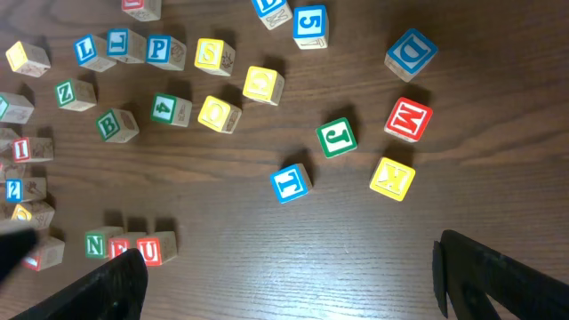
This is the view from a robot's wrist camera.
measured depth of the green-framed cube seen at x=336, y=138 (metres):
0.264
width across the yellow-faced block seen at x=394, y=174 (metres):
0.031
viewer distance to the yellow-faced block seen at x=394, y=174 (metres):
0.250
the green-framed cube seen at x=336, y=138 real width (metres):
0.030
